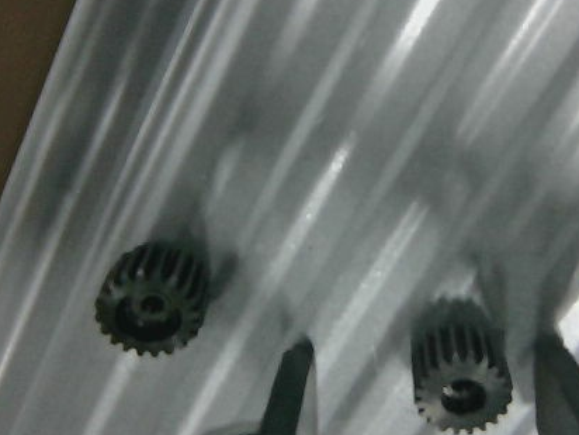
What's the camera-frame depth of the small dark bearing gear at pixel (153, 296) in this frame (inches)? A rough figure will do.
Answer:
Around 5 in.
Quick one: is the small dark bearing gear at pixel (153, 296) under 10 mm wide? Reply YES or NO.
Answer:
NO.
